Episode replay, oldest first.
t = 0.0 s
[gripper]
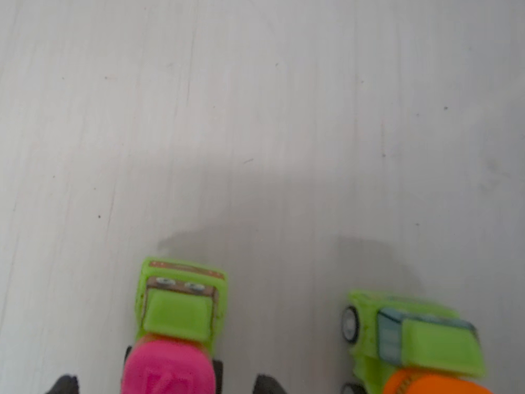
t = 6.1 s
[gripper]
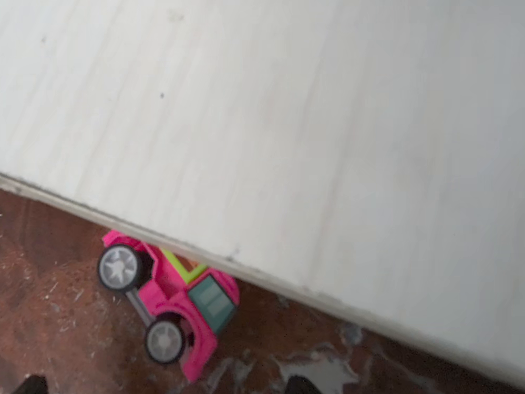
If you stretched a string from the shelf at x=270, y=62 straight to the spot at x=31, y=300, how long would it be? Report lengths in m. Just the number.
0.115
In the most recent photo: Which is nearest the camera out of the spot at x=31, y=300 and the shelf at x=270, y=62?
shelf at x=270, y=62
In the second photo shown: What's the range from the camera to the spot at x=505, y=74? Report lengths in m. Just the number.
0.074
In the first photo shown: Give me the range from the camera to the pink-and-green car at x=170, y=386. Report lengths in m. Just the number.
0.094
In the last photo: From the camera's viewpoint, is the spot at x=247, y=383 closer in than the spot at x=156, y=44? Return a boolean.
False
